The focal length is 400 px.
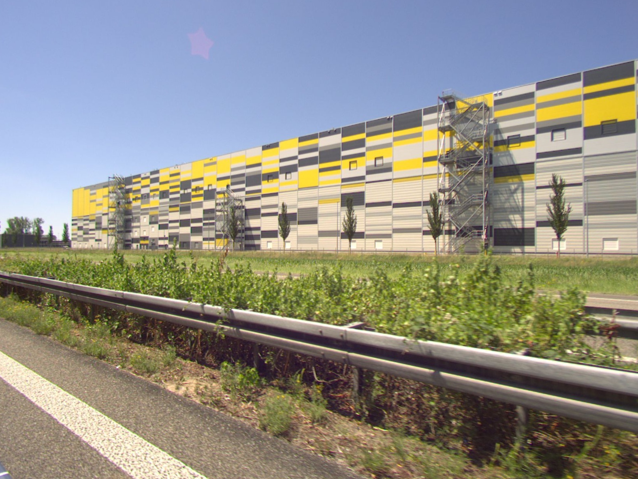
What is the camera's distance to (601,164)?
64279 millimetres

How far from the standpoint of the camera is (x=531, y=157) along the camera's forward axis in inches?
2752

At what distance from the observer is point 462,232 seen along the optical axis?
7599cm

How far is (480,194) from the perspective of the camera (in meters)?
74.5

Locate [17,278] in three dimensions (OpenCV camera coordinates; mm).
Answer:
(-7502, 946, 9498)

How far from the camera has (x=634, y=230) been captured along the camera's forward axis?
61912 mm

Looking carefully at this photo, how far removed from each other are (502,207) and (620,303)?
63129mm

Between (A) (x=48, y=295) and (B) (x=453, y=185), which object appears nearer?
(A) (x=48, y=295)

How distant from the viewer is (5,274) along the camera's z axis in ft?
32.7

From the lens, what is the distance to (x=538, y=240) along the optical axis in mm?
68899

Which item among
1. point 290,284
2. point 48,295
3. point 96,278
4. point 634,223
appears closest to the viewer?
point 290,284

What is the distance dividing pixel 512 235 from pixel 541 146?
14.8 meters

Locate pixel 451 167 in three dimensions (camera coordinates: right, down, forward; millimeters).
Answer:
(24514, -13157, 77758)

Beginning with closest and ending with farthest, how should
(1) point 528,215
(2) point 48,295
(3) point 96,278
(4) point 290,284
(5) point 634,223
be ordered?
(4) point 290,284 → (3) point 96,278 → (2) point 48,295 → (5) point 634,223 → (1) point 528,215

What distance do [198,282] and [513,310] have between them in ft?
18.2

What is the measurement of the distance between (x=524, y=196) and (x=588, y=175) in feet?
29.6

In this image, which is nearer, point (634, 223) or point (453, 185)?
point (634, 223)

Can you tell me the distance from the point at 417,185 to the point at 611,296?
6676 cm

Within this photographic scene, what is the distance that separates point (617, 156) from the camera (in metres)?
63.2

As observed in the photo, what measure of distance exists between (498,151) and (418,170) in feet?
48.0

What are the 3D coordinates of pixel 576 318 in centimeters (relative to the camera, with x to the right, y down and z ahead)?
(202, 60, 336)

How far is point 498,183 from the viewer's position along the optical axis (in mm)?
72643
